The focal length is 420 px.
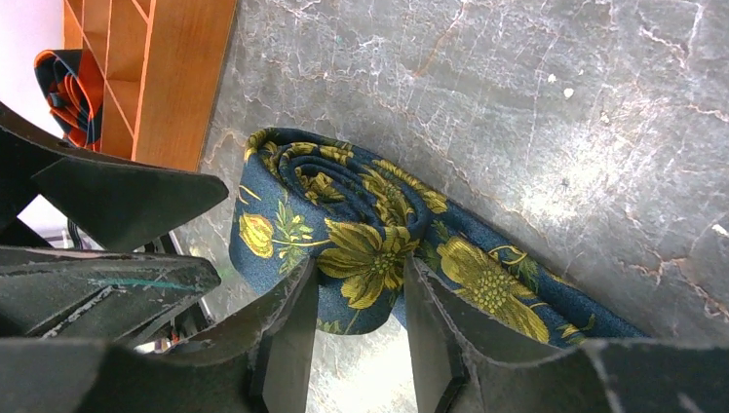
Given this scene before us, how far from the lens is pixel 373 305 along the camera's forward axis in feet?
0.494

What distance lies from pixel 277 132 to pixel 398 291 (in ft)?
0.269

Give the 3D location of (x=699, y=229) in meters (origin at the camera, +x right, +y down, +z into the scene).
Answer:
(0.087, 0.006, 0.109)

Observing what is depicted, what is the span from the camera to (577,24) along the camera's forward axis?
0.415 ft

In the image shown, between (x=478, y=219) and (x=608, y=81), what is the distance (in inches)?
2.39

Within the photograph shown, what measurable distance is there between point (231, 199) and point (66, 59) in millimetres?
190

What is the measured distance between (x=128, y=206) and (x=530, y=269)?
0.657 feet

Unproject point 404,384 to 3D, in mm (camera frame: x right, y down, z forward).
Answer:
(19, 82, 192)

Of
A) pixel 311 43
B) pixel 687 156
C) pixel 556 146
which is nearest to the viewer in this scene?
pixel 687 156

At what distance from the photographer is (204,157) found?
0.331 m

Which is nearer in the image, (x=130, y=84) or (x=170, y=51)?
(x=170, y=51)

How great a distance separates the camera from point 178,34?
26.5 cm

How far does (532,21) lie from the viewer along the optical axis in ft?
0.448

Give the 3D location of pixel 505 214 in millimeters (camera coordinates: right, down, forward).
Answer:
(50, 3, 149)

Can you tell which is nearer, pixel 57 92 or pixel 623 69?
pixel 623 69

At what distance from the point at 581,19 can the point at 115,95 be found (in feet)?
1.083

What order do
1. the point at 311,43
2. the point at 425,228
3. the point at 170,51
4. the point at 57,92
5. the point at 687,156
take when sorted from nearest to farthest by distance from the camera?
the point at 687,156 < the point at 425,228 < the point at 311,43 < the point at 170,51 < the point at 57,92

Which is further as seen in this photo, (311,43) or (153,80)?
(153,80)

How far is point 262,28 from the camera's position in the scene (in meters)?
0.253

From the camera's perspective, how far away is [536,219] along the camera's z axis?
140 millimetres

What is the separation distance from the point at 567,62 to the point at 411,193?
0.223 ft

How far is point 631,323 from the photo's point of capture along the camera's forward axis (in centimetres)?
12.1

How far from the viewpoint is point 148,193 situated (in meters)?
0.222
